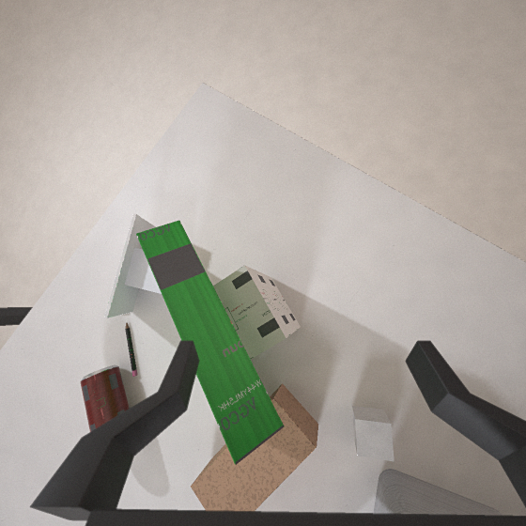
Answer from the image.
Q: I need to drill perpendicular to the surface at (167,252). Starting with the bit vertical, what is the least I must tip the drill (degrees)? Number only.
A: 32
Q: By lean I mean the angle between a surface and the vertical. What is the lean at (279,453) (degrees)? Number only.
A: 90
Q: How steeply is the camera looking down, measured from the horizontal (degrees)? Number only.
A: 72
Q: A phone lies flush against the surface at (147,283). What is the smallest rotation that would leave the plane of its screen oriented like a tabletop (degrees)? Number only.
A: 0
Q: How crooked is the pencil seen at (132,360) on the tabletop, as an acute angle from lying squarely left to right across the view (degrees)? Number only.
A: 71
